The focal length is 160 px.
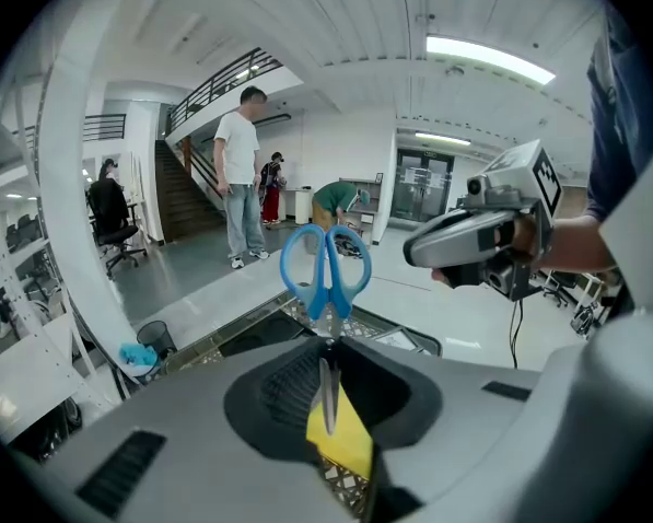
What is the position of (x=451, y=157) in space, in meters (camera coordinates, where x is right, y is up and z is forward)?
(3.915, 3.265, 3.875)

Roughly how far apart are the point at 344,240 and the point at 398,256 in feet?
3.608

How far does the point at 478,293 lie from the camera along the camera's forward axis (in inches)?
73.07

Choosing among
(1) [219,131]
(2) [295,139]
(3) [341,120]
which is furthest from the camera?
(2) [295,139]

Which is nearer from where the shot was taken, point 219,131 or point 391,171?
point 219,131

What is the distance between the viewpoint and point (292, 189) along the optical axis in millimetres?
3434

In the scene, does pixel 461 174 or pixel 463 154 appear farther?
pixel 461 174

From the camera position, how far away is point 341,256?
2.776 meters

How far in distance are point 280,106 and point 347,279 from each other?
378.6cm

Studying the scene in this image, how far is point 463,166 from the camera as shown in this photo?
12.242 ft

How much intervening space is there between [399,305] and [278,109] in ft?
14.492

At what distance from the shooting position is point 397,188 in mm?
5038

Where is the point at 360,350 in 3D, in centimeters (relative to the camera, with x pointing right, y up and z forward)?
(1.9, -4.9, 8.4)

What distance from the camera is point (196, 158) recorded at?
10.191ft

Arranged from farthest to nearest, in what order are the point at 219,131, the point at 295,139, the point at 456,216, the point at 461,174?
the point at 461,174 → the point at 295,139 → the point at 219,131 → the point at 456,216

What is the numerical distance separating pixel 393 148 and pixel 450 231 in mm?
3904

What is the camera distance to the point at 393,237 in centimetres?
401.3

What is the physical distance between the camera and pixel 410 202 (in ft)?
16.548

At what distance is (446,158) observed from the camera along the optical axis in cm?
395.4

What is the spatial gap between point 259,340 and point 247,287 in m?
1.219

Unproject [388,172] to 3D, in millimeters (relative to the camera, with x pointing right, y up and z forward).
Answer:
(1205, 1725, 2830)

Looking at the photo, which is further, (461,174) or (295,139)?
(461,174)

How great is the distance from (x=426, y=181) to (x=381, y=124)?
2984mm
